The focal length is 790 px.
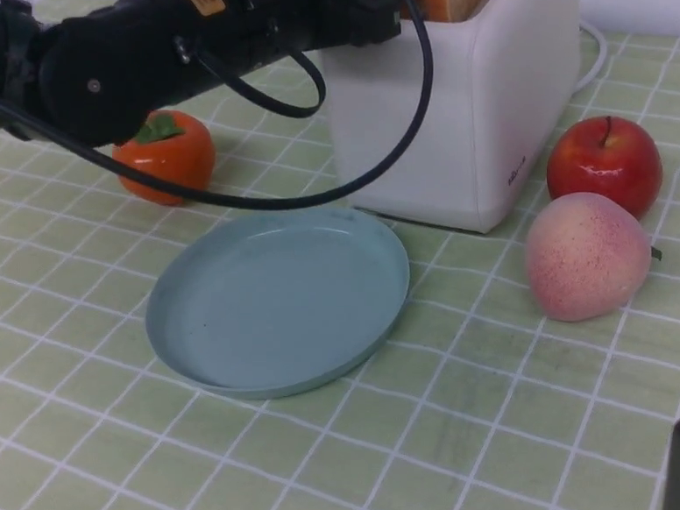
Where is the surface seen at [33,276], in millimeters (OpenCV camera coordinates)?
(-253, 18, 687)

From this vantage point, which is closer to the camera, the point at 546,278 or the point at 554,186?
the point at 546,278

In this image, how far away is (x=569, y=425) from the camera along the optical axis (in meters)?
0.457

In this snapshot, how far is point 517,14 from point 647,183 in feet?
0.471

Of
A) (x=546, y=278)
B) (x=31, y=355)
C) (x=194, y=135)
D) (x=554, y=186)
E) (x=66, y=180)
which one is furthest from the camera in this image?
(x=66, y=180)

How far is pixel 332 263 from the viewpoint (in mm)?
605

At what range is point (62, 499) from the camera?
504mm

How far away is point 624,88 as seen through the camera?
0.708 m

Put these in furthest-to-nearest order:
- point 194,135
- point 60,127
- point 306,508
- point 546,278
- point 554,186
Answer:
1. point 194,135
2. point 554,186
3. point 546,278
4. point 306,508
5. point 60,127

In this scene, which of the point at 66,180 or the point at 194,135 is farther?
the point at 66,180

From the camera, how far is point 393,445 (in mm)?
475

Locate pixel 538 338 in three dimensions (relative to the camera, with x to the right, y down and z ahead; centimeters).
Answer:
(13.0, 5.5, 51.2)

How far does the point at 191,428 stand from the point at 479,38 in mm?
307

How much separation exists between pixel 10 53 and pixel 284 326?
0.255 m

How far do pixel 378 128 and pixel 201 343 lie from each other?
19.6 centimetres

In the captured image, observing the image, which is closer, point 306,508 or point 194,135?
point 306,508

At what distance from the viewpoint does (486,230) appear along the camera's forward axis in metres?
0.578

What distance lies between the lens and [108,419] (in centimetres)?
54.6

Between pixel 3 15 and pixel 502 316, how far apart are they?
33.8 centimetres

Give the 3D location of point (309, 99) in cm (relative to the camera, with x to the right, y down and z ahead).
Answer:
(-2.9, -15.5, 80.6)

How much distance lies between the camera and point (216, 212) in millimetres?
701

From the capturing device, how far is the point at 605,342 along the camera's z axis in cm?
49.7

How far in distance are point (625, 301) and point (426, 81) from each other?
18.9 centimetres
